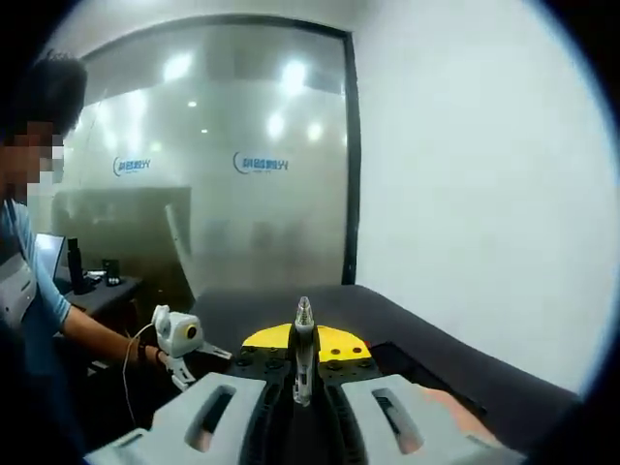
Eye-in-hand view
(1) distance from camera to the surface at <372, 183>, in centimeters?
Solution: approx. 83.8 cm
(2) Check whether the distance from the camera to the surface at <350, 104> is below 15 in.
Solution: no
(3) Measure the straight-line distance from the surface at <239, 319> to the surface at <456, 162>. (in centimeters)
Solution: approx. 76.5 cm
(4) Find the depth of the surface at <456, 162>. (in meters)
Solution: approx. 0.430 m
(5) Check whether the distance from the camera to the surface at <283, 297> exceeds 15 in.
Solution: yes
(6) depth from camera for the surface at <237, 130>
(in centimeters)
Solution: approx. 80.0 cm
